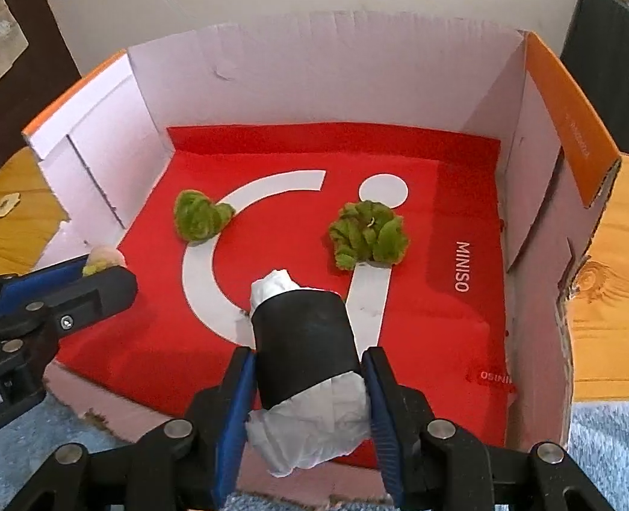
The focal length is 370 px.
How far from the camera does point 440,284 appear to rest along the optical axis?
189 millimetres

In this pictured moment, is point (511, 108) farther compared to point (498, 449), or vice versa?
point (511, 108)

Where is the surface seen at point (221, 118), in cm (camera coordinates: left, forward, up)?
(6.9, 26.2, 10.4)

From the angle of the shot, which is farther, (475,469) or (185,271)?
(185,271)

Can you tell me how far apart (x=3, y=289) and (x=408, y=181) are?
24.6cm

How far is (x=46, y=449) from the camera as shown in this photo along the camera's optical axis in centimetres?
15.5

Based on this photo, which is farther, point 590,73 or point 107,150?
point 590,73

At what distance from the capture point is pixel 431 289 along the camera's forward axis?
18.8 centimetres

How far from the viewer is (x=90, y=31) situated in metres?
1.036

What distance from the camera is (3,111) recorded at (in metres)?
0.885

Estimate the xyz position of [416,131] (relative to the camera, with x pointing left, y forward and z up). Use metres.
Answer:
(-0.068, 0.231, 0.082)

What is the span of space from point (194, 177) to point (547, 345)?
10.13 inches

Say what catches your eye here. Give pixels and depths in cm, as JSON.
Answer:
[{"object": "red bag", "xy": [430, 313], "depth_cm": 17.9}, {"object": "roll", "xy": [304, 356], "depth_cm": 10.9}]

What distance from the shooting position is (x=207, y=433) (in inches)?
2.96

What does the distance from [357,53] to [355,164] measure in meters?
0.079

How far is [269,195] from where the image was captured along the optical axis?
0.249 m

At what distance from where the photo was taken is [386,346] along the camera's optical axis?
0.562 feet

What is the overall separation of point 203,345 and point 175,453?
0.123 m
